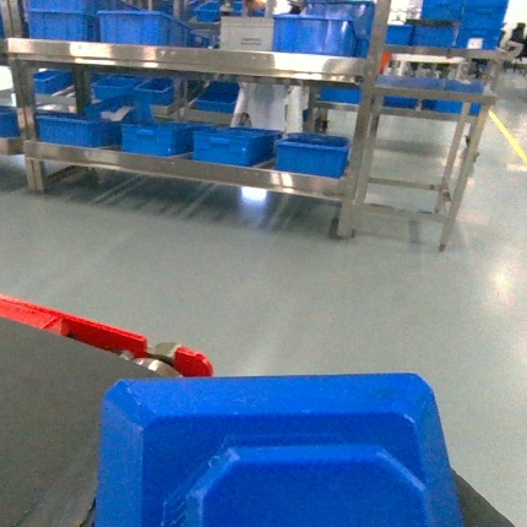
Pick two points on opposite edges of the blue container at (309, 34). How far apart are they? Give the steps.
True span ≈ 37.3 cm
Endpoints: (275, 32), (355, 38)
Span in pixels = √((355 − 275)² + (38 − 32)²) = 80 px
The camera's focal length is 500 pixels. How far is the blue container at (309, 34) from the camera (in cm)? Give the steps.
Distance = focal length × true span / span in pixels = 500 × 37.3 / 80 = 233.1 cm
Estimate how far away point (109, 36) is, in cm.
253.3
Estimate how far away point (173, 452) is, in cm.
6.2
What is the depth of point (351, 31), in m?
2.252
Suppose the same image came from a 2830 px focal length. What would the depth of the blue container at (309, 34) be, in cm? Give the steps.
Distance = focal length × true span / span in pixels = 2830 × 37.3 / 80 = 1319.5 cm
